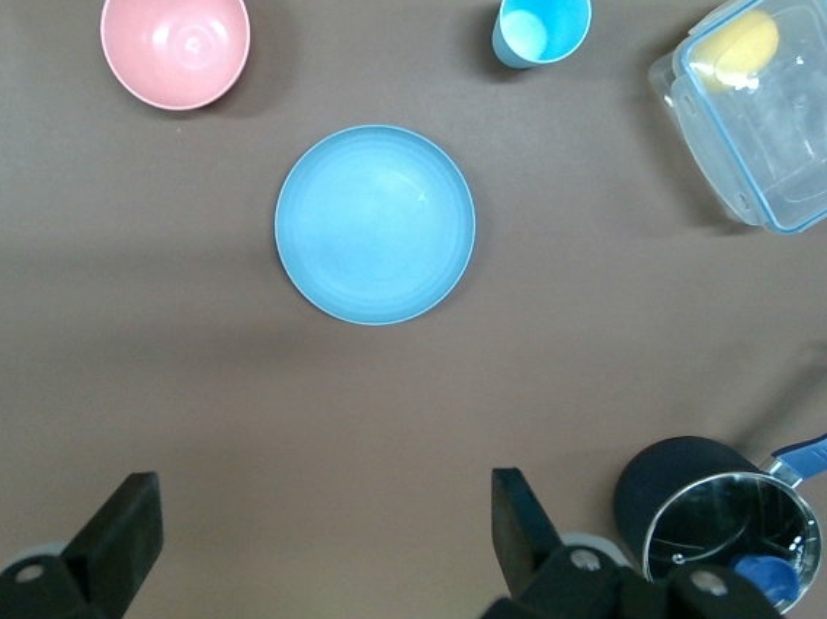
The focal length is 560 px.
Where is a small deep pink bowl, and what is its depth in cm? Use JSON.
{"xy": [176, 19], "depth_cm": 54.2}
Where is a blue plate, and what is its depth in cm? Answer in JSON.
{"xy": [377, 211], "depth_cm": 57.8}
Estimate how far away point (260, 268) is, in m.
0.595
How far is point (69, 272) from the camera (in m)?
0.598
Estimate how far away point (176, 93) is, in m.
0.549
